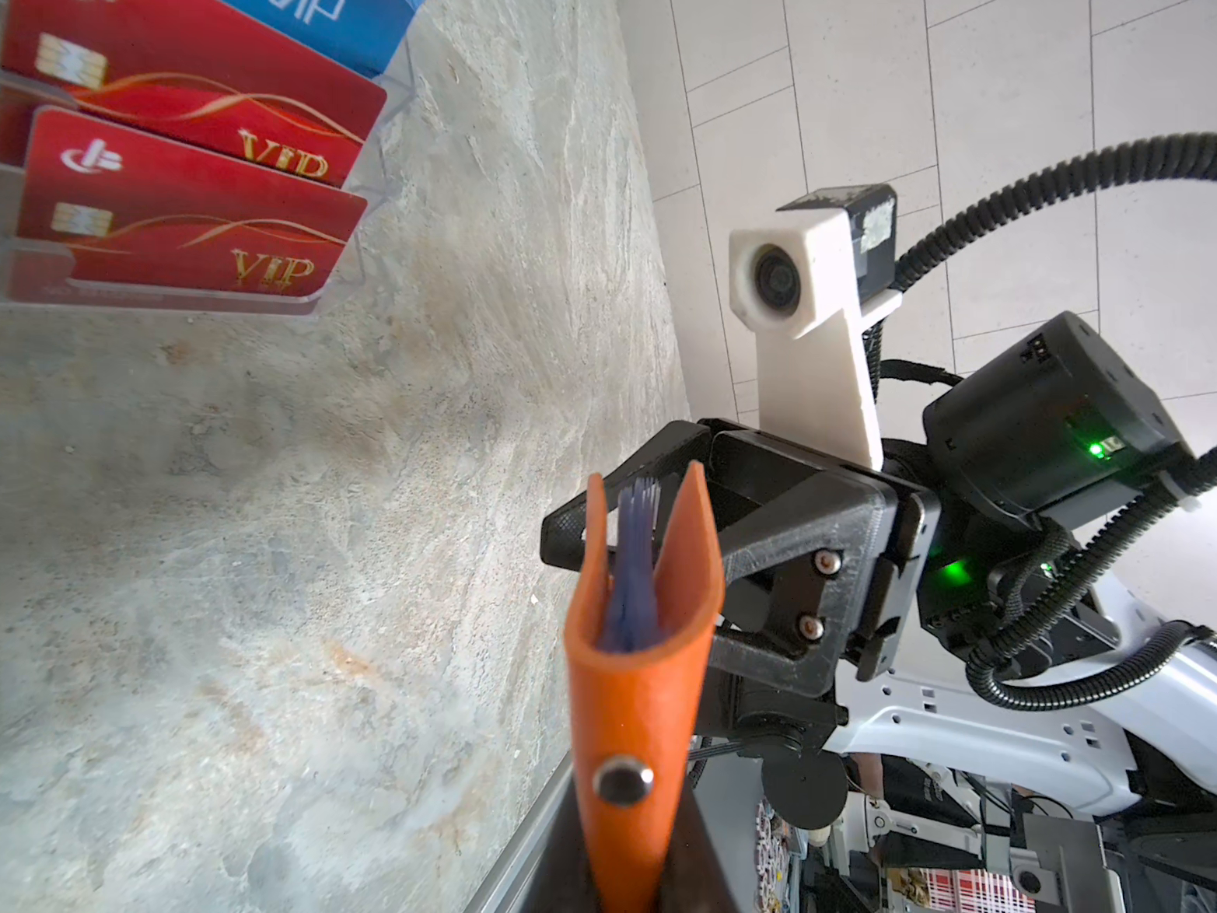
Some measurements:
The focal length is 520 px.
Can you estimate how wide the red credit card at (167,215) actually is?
1.7 inches
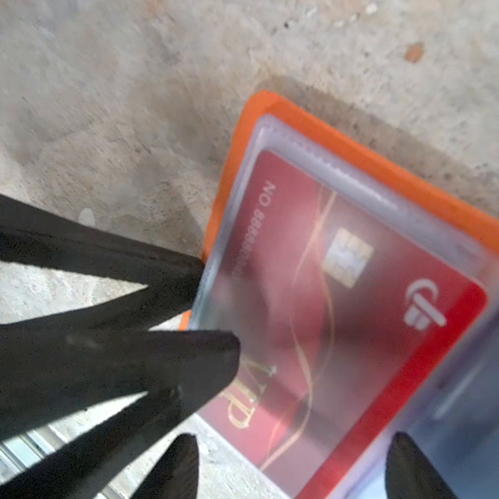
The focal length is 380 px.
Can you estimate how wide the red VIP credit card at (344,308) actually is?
2.2 inches
